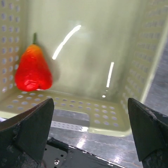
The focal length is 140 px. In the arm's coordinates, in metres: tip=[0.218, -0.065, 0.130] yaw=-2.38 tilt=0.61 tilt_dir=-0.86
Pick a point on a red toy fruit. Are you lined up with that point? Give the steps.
Red toy fruit: pixel (33, 68)
Spot straight below the gripper: (88, 77)
Gap right in the image ≈ -0.081 m
Gap up in the image ≈ 0.026 m
Image right, in the arm's axes = (cos(yaw), sin(yaw)) = (cos(-2.38), sin(-2.38)) = (-0.724, -0.690)
Image up, in the arm's axes = (-sin(yaw), cos(yaw)) = (0.690, -0.724)
Move = gap right * image right + gap up * image up = -0.081 * (-0.724, -0.690) + 0.026 * (0.690, -0.724) = (0.077, 0.037) m
Goal = tip + move = (0.218, -0.065) + (0.077, 0.037) = (0.295, -0.028) m
Length of the move = sqrt(0.077^2 + 0.037^2) = 0.085 m
Lined up (within 0.02 m)? 0.085 >= 0.02, so no
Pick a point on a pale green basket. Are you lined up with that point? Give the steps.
Pale green basket: pixel (93, 121)
Spot straight below the gripper: (88, 77)
Gap right in the image ≈ 0.006 m
Gap up in the image ≈ -0.053 m
Image right, in the arm's axes = (cos(yaw), sin(yaw)) = (cos(-2.38), sin(-2.38)) = (-0.724, -0.690)
Image up, in the arm's axes = (-sin(yaw), cos(yaw)) = (0.690, -0.724)
Move = gap right * image right + gap up * image up = 0.006 * (-0.724, -0.690) + (-0.053) * (0.690, -0.724) = (-0.041, 0.034) m
Goal = tip + move = (0.218, -0.065) + (-0.041, 0.034) = (0.177, -0.031) m
Length of the move = sqrt((-0.041)^2 + 0.034^2) = 0.053 m
Lined up (within 0.02 m)? 0.053 >= 0.02, so no
